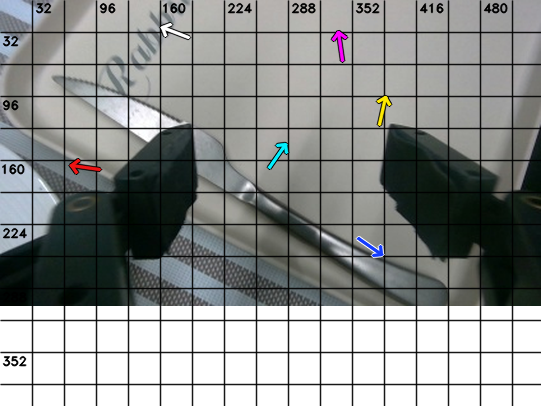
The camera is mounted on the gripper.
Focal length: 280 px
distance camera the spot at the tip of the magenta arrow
approximately 6.7 in
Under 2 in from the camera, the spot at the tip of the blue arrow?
no
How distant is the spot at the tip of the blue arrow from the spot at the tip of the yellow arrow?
approximately 3.5 in
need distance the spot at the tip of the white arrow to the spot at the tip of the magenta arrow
approximately 4.2 in
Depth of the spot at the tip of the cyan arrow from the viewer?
approximately 6.1 in
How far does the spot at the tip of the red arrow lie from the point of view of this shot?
approximately 5.8 in
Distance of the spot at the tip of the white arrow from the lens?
approximately 6.5 in
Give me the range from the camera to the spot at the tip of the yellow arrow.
approximately 6.4 in
